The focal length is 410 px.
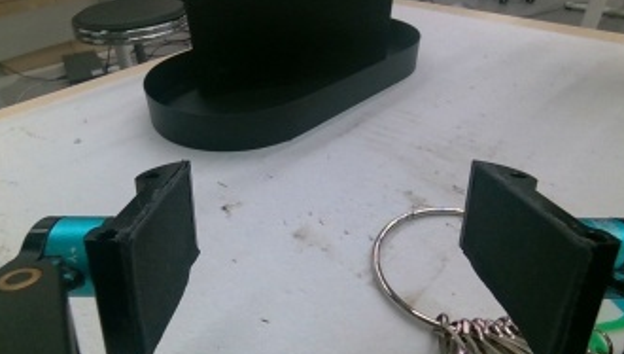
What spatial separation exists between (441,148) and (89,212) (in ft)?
0.79

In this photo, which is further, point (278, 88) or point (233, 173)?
point (278, 88)

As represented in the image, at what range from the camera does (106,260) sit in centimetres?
6.9

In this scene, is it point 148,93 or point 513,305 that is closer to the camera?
point 513,305

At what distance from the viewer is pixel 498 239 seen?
0.302 ft

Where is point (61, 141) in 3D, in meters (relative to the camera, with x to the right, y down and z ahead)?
(-0.200, -0.029, 0.317)

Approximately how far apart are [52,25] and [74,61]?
50.0cm

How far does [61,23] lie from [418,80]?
1.75 meters

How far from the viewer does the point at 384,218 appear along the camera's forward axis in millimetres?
241

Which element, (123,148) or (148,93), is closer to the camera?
(123,148)

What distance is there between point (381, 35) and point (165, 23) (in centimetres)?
85.2

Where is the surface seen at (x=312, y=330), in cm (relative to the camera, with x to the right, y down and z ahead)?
(0.0, 6.8, 18.1)

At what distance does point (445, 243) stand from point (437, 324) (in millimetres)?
57

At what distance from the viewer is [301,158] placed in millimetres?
294

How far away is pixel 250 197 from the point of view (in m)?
0.26

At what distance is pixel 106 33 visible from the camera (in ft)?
3.33

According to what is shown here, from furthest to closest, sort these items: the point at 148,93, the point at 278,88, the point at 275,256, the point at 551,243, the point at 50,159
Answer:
the point at 278,88 → the point at 148,93 → the point at 50,159 → the point at 275,256 → the point at 551,243

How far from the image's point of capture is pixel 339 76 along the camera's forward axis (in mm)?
413

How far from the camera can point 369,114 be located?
0.35 meters

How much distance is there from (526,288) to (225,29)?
1.058 ft

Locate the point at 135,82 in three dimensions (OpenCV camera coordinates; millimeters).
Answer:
(-180, -96, 409)

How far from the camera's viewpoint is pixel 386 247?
222mm

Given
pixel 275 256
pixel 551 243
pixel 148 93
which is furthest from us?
pixel 148 93
